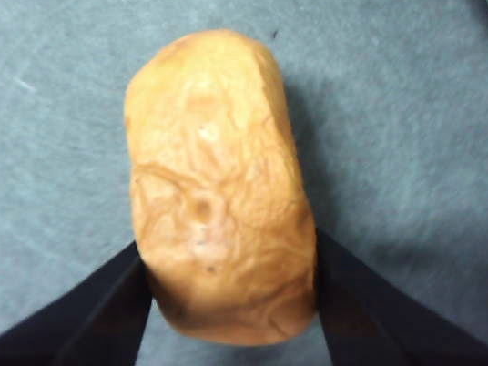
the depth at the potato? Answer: around 9.3 centimetres
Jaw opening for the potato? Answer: around 4.2 centimetres
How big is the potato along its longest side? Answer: around 8.1 centimetres
